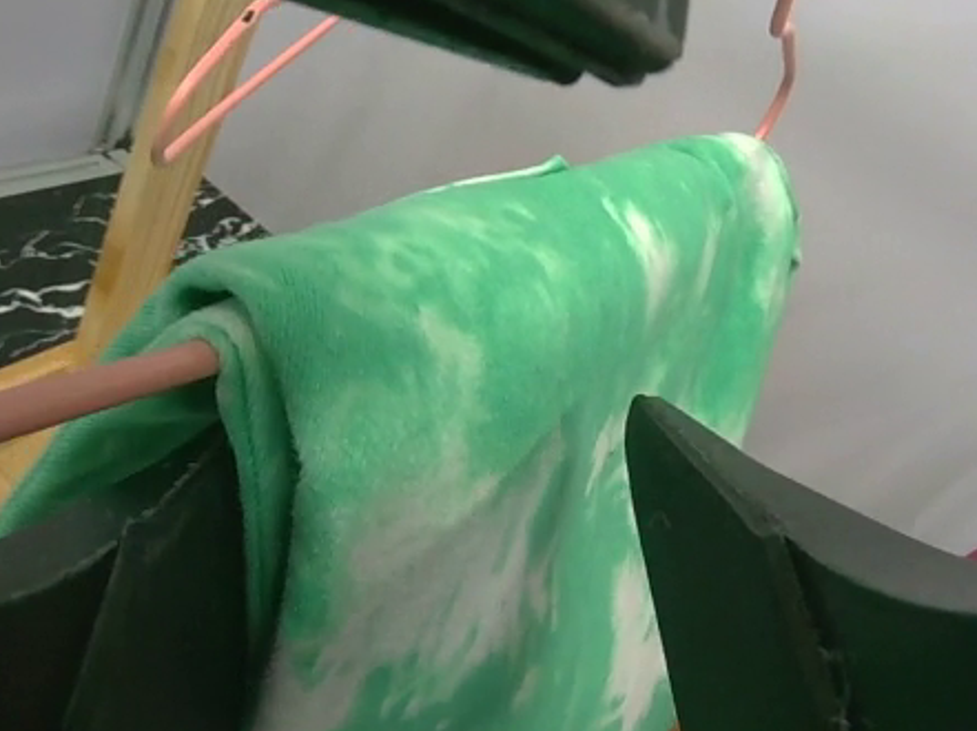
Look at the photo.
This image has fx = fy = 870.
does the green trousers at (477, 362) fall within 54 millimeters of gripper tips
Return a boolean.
true
